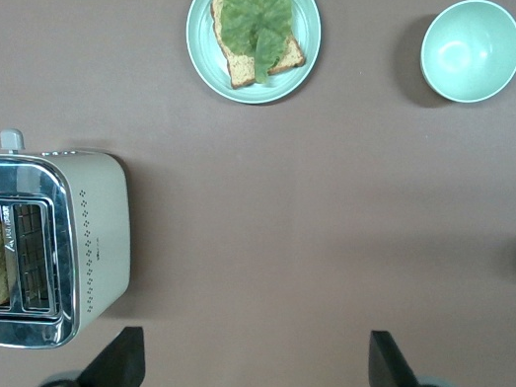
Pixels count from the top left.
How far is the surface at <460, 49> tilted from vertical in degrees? 84°.
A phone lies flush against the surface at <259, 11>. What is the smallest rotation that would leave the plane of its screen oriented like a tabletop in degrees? 3°.
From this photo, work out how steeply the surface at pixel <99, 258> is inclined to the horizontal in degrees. 89°.
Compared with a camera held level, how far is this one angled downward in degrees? 80°.
